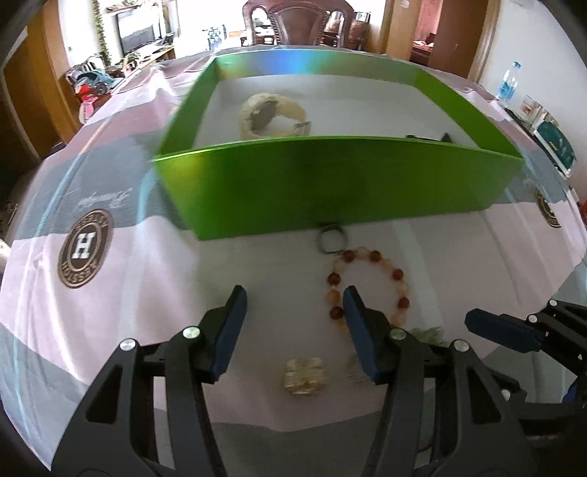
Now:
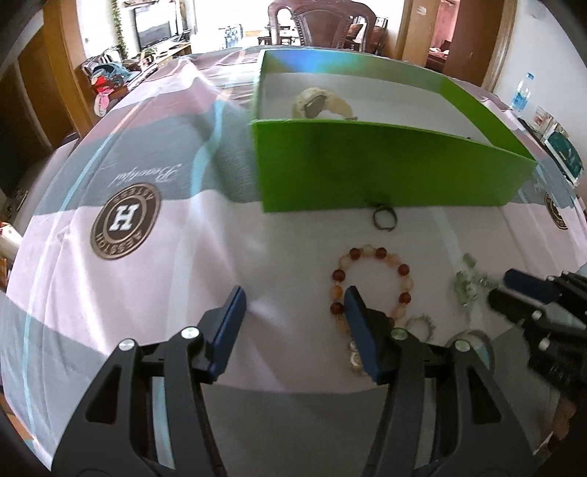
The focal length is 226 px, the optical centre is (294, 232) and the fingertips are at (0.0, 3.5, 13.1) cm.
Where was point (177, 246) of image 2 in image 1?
[124, 276]
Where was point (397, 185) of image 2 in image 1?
[357, 200]
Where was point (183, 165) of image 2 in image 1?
[134, 189]
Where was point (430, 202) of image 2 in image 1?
[399, 214]
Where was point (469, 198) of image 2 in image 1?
[444, 205]
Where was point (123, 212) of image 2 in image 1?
[82, 240]
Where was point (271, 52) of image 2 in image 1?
[222, 57]
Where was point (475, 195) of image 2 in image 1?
[452, 201]
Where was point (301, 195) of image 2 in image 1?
[242, 219]
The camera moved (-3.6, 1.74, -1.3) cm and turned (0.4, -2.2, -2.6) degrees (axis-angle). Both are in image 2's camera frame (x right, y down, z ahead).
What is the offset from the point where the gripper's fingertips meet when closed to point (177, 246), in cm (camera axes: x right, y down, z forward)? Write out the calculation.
In image 1: (124, 276)
Lens distortion: too large to triangulate
Depth by eye ≈ 14.4 cm
Right of the camera ≈ -8.2 cm
Down from the camera ≈ 0.9 cm
From the fingertips = (right, down, depth) - fingertips = (-8.2, 0.9, 14.4) - (0.0, 3.5, 13.1) = (-8.2, -2.6, 1.3) cm
Between the fingers? no
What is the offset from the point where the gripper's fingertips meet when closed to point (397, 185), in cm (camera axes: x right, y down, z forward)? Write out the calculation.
In image 1: (357, 200)
Lens distortion: too large to triangulate
Depth by eye ≈ 14.4 cm
Right of the camera ≈ 7.2 cm
Down from the camera ≈ -3.3 cm
From the fingertips = (right, down, depth) - fingertips = (7.2, -3.3, 14.4) - (0.0, 3.5, 13.1) = (7.2, -6.8, 1.3) cm
Between the fingers? no
